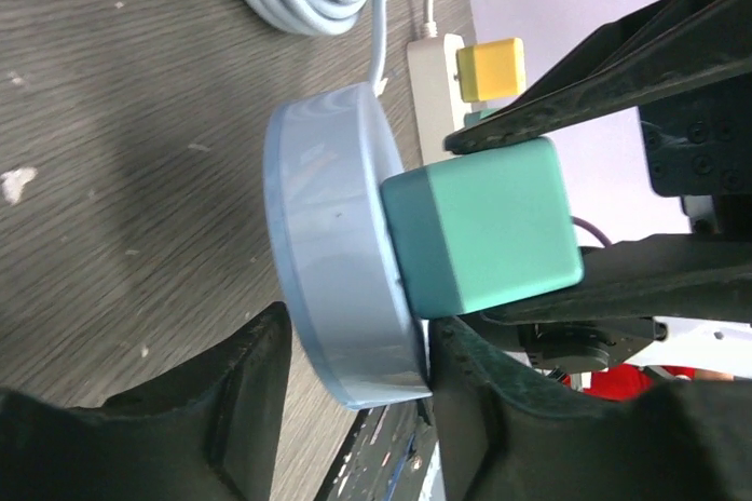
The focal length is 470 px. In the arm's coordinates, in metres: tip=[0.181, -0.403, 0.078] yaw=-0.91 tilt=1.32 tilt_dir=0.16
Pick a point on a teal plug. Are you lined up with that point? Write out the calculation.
Teal plug: at (477, 212)
Going straight down, the gripper lands at: (356, 313)
Offset right in the picture ≈ -0.018 m, after correcting for the viewing angle (in raw pixels, the point is right of the landing spot)
Offset up in the picture ≈ 0.024 m
Picture right, in the arm's axes = (cos(yaw), sin(yaw)) = (cos(-0.91), sin(-0.91)) = (0.614, -0.790)
Picture up, in the arm's axes = (-sin(yaw), cos(yaw)) = (0.790, 0.614)
Move = offset right × picture right + offset up × picture up = -0.018 × (0.614, -0.790) + 0.024 × (0.790, 0.614) = (0.008, 0.029) m
New position = tip + move = (0.181, -0.403) + (0.008, 0.029) = (0.189, -0.374) m
Distance to move = √(0.008² + 0.029²) = 0.030 m
Lined up (within 0.02 m)? 0.030 ≥ 0.02, so no
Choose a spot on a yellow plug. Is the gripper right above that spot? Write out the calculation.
Yellow plug: at (490, 63)
Going straight down, the gripper lands at: (356, 313)
Offset right in the picture ≈ 0.197 m
Offset up in the picture ≈ 0.189 m
Picture right, in the arm's axes = (cos(yaw), sin(yaw)) = (cos(-0.91), sin(-0.91)) = (0.614, -0.790)
Picture up, in the arm's axes = (-sin(yaw), cos(yaw)) = (0.790, 0.614)
Move = offset right × picture right + offset up × picture up = 0.197 × (0.614, -0.790) + 0.189 × (0.790, 0.614) = (0.270, -0.040) m
New position = tip + move = (0.181, -0.403) + (0.270, -0.040) = (0.451, -0.443) m
Distance to move = √(0.270² + (-0.040)²) = 0.273 m
Lined up (within 0.02 m)? 0.273 ≥ 0.02, so no
